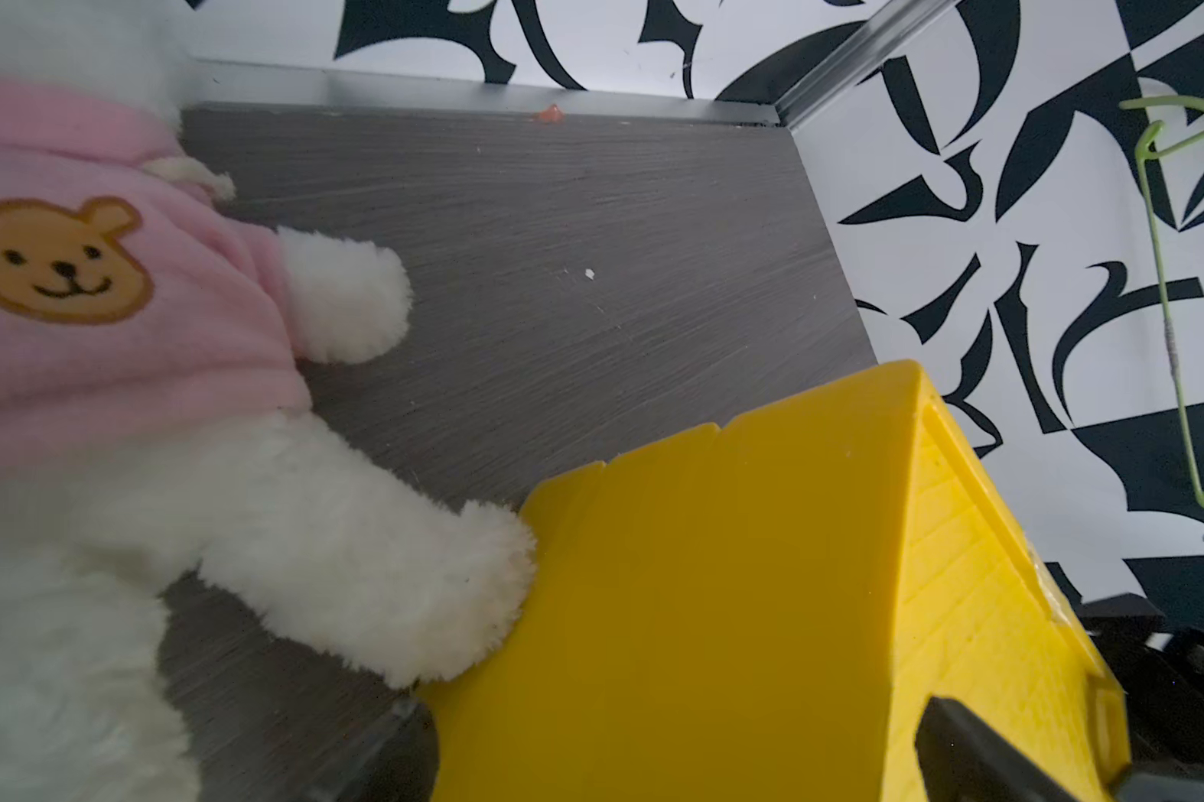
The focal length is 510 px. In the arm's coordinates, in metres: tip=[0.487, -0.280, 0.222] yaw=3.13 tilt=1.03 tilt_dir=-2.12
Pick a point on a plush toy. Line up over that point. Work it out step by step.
Plush toy: at (120, 333)
Where the gripper would land: (439, 689)
Gap right in the image ~ -0.104 m
Gap up in the image ~ 0.088 m
Image right, in the arm's axes = (cos(yaw), sin(yaw)) = (cos(3.13), sin(3.13)) = (-1.000, 0.012)
Image up, in the arm's axes = (-sin(yaw), cos(yaw)) = (-0.012, -1.000)
Move = gap right * image right + gap up * image up = -0.104 * (-1.000, 0.012) + 0.088 * (-0.012, -1.000) = (0.103, -0.089) m
Goal = tip + move = (0.487, -0.280) + (0.103, -0.089) = (0.590, -0.369) m
Distance to move = sqrt(0.103**2 + (-0.089)**2) = 0.136 m
Lined up already (within 0.02 m)? 0.136 >= 0.02, so no
